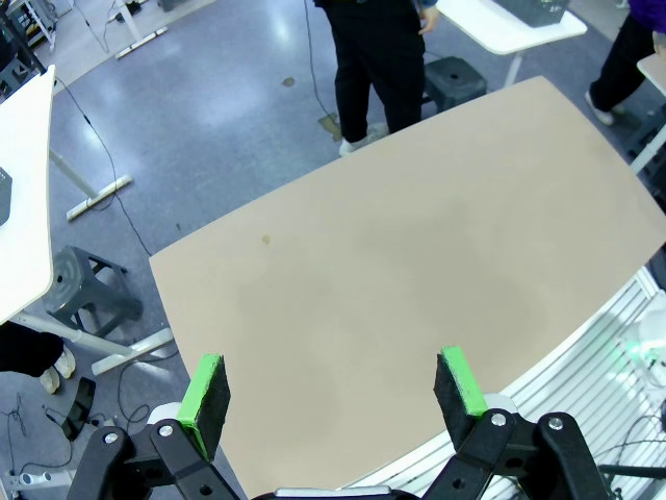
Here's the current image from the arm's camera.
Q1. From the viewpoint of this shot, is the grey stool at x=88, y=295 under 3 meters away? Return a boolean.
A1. true

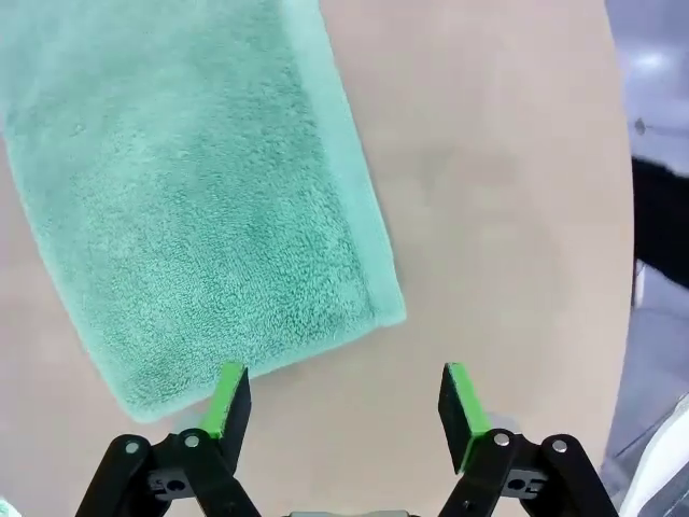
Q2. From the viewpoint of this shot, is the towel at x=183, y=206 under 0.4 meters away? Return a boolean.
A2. true

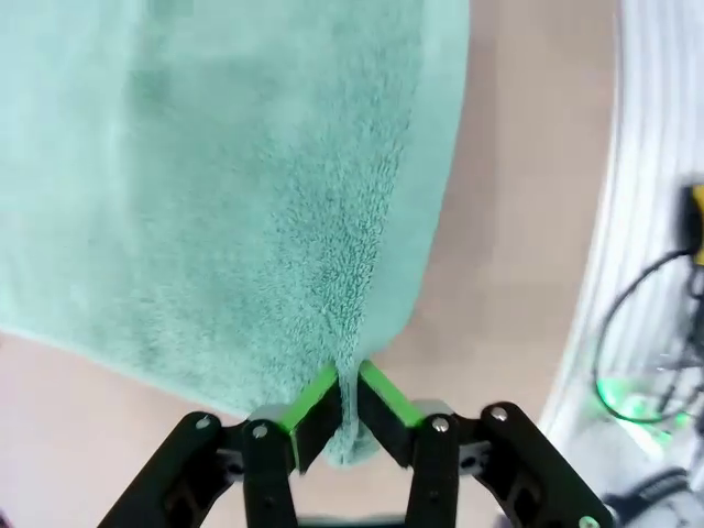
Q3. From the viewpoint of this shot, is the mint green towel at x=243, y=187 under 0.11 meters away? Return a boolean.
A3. false

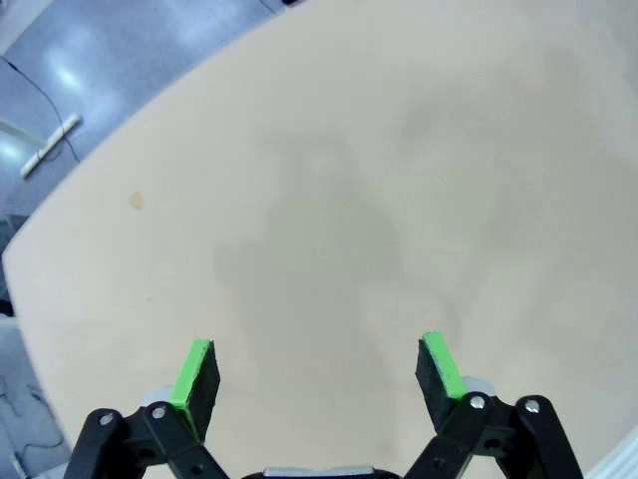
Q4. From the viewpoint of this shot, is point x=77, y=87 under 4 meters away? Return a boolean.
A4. true

